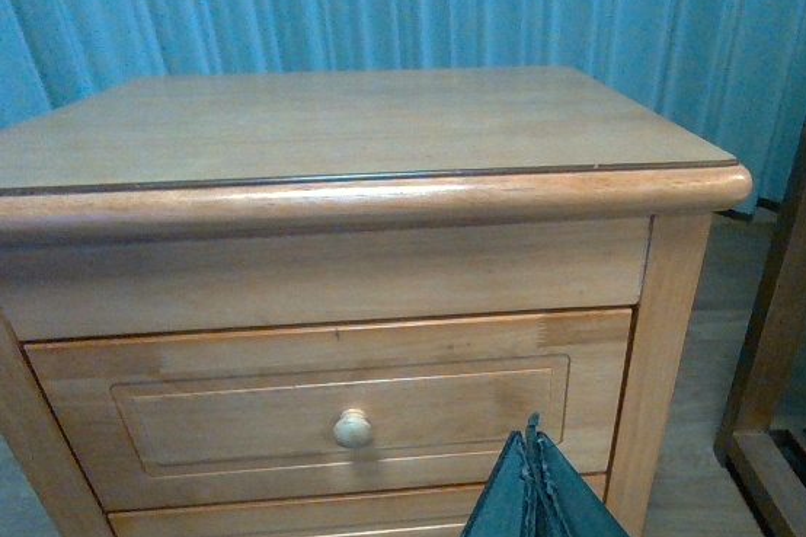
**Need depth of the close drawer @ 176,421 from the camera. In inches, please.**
Maybe 14.8 inches.

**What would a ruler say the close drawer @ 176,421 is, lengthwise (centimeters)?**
36.7 centimeters end to end.

